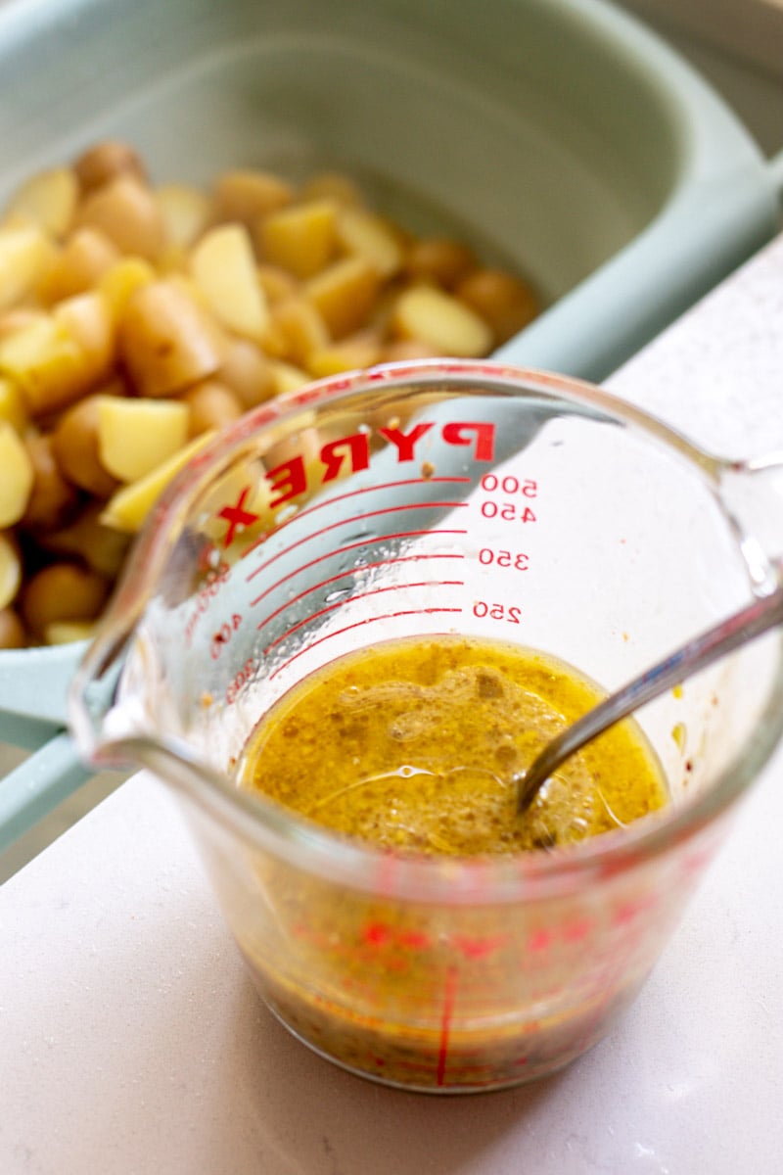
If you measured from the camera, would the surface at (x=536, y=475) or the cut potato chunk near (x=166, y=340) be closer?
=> Comparing the surface at (x=536, y=475) and the cut potato chunk near (x=166, y=340), the smaller distance from the camera belongs to the surface at (x=536, y=475).
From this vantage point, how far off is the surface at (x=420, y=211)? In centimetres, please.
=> The surface at (x=420, y=211) sits 67.5 cm from the camera.
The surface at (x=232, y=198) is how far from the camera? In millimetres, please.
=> The surface at (x=232, y=198) lies at roughly 662 mm from the camera.
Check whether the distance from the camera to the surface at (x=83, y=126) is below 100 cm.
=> Yep
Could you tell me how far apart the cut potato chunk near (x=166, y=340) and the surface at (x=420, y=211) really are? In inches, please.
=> The surface at (x=420, y=211) lies at a distance from the cut potato chunk near (x=166, y=340) of about 6.1 in.
